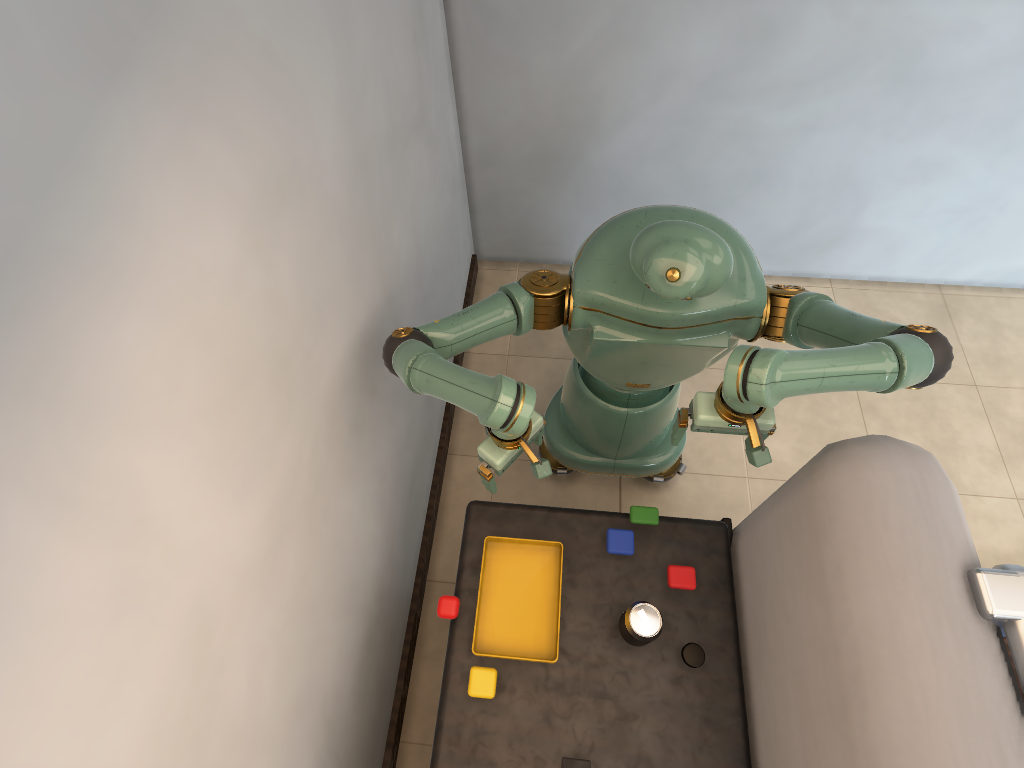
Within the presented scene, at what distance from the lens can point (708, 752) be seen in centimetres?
97.4

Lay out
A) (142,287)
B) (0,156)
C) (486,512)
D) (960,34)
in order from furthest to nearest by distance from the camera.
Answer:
(960,34)
(486,512)
(142,287)
(0,156)

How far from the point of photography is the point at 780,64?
167.9 centimetres

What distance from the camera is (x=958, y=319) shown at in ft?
7.559

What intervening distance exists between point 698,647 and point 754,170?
1.664m

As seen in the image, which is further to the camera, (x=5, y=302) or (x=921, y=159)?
(x=921, y=159)

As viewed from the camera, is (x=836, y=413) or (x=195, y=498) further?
(x=836, y=413)

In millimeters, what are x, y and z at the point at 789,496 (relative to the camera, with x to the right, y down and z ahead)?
(448, 182, 907)

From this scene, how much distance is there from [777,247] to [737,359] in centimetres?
184.3

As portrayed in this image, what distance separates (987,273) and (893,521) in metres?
2.250

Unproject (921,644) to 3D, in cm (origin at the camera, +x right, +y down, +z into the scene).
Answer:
(48.2, 30.7, 66.1)

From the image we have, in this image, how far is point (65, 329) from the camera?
450 mm

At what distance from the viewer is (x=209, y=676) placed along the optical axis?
683 millimetres

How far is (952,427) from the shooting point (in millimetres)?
2065

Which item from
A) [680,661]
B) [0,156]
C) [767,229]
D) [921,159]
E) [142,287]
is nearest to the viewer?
[0,156]

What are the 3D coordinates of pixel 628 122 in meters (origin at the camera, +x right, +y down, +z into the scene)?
(0.392, -0.879, 1.889)

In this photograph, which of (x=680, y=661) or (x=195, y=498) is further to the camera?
(x=680, y=661)

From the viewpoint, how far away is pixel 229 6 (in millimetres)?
632

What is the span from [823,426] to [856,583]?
1.533m

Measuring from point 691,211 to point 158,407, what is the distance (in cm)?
94.5

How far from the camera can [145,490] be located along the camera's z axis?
552mm

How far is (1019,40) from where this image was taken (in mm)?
1562

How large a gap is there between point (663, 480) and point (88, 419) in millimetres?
1655
